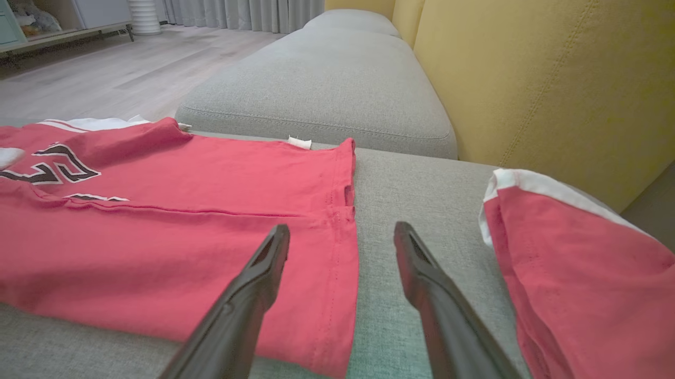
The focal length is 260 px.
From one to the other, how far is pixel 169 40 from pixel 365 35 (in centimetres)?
230.4

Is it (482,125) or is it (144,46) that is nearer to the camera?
(482,125)

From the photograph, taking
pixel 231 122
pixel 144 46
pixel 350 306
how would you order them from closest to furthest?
1. pixel 350 306
2. pixel 231 122
3. pixel 144 46

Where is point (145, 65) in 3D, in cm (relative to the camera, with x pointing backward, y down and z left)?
(-172.9, -100.0, 131.9)

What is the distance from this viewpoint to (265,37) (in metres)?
2.719

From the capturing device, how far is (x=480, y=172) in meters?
0.305

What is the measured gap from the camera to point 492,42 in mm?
480

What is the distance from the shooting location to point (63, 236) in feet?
0.492

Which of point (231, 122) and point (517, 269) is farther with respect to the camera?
point (231, 122)

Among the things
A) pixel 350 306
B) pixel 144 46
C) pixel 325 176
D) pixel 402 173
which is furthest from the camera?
pixel 144 46

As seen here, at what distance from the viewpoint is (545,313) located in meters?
0.130

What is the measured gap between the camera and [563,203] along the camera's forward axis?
0.545 ft

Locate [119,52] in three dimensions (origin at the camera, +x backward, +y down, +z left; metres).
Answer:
(-1.933, -1.225, 1.688)

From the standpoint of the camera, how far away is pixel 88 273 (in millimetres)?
134

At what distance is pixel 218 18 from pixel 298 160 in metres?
3.733

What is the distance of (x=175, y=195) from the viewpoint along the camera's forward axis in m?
0.196

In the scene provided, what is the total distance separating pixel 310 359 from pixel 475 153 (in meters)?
0.504

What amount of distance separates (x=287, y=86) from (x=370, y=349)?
492 mm

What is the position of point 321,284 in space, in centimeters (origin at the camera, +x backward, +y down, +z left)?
(-14.6, 4.2, 0.9)

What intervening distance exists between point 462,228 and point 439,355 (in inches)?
6.47

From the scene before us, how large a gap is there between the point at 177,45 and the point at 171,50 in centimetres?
21.7

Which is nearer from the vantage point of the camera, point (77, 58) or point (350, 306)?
point (350, 306)

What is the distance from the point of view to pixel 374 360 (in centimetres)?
12.9
